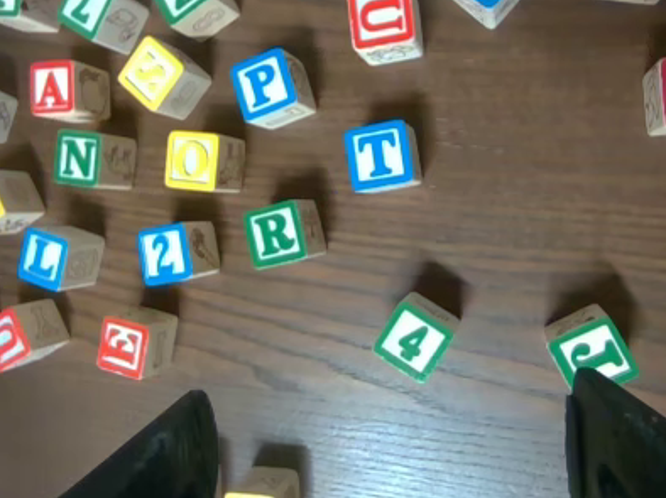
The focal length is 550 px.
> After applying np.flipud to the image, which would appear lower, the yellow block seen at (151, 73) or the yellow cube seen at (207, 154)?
The yellow block
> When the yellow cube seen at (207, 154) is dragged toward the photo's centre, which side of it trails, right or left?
Left
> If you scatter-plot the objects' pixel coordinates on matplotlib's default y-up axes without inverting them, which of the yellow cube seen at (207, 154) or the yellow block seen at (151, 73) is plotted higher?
The yellow cube
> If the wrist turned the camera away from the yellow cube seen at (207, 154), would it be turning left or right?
Right
